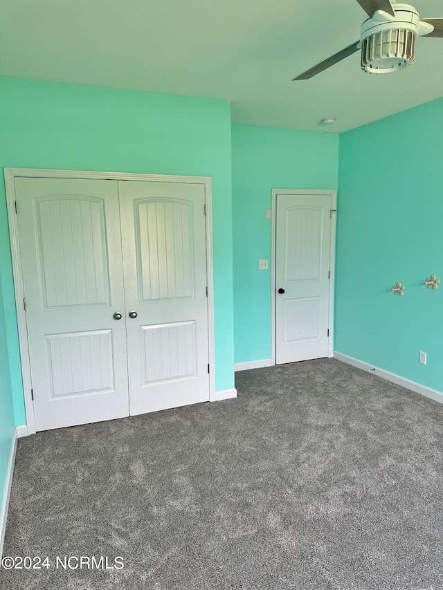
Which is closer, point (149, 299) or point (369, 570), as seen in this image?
point (369, 570)

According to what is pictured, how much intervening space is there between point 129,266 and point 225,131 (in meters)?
1.45

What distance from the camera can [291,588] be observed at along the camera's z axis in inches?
60.7

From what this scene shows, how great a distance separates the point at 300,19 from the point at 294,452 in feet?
8.81

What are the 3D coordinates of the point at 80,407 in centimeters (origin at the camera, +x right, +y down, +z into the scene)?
(-118, 94, 296)

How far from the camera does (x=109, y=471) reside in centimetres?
237

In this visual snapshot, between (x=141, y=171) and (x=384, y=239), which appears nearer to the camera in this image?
(x=141, y=171)

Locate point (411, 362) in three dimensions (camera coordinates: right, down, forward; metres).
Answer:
(1.91, 0.68, 3.56)

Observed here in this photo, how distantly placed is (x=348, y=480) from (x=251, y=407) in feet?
3.76

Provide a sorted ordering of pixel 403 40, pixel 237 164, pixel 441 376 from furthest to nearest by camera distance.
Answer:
1. pixel 237 164
2. pixel 441 376
3. pixel 403 40

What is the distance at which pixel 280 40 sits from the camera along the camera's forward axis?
210 centimetres

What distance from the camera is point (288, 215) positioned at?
416 cm

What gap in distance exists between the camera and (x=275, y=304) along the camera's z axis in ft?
13.8

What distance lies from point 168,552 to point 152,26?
2744 mm

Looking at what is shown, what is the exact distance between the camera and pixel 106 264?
2.89m

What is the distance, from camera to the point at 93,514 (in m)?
1.99

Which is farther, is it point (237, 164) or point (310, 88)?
point (237, 164)

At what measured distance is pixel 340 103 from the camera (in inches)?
125

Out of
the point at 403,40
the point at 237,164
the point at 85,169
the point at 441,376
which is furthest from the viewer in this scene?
the point at 237,164

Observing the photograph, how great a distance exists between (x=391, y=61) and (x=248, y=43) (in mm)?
950

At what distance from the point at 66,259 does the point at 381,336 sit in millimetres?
3262

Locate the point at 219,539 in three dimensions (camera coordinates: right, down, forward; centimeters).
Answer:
(-1, 125, 180)

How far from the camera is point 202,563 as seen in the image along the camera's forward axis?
5.48 ft
